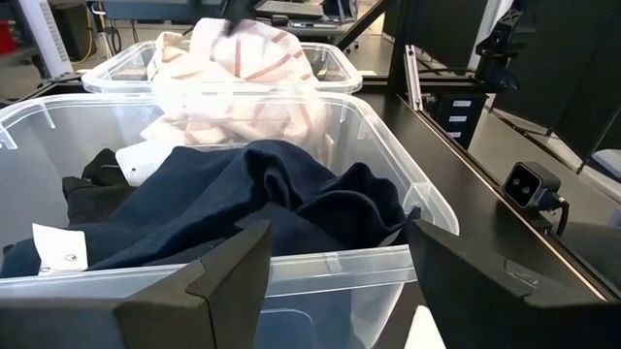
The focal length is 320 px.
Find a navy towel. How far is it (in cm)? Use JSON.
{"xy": [210, 203], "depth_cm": 15.6}
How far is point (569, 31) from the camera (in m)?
2.321
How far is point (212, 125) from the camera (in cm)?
25.0
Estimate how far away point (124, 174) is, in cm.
23.2
